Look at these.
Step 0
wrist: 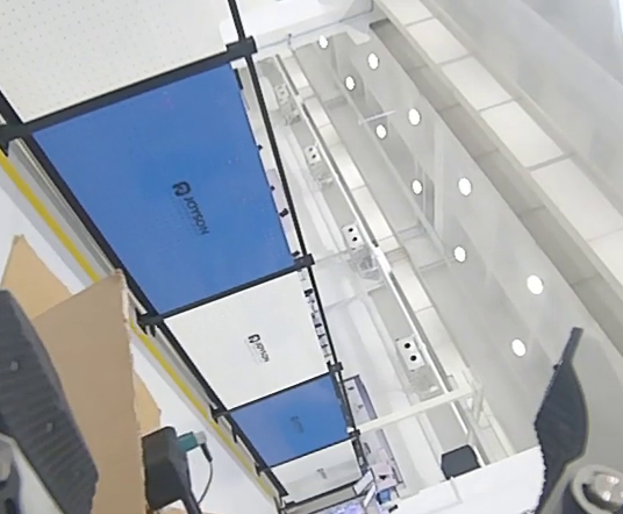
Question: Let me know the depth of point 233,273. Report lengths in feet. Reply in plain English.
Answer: 11.5 ft.

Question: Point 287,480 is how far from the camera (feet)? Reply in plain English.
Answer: Depth: 20.9 ft.

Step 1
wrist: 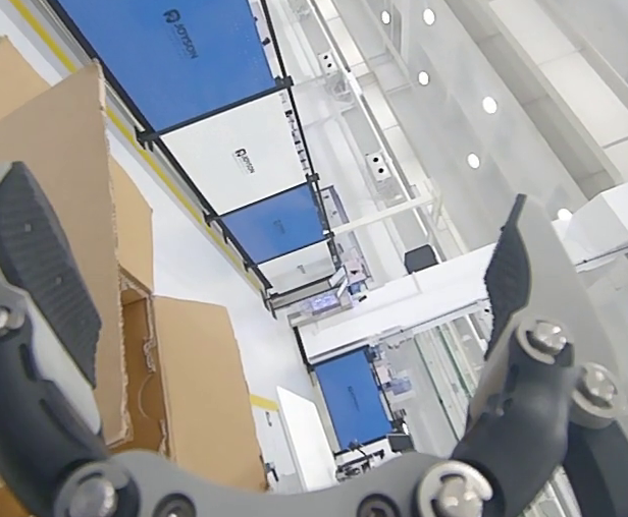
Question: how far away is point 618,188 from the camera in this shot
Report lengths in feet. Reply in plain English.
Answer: 25.1 ft or so.

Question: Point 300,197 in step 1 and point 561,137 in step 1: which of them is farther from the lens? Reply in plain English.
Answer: It's point 561,137 in step 1.

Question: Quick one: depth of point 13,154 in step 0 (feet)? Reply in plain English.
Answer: 8.2 ft or so.

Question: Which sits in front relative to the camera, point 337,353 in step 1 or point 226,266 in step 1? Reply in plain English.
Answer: Pretty sure it's point 226,266 in step 1.

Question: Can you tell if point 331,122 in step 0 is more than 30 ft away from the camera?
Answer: yep

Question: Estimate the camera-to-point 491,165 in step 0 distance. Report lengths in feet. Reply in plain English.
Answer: 34.7 ft from the camera.

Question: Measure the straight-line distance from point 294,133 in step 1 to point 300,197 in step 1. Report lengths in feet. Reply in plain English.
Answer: 3.7 ft

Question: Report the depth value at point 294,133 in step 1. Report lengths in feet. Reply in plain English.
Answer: Maybe 13.0 ft.

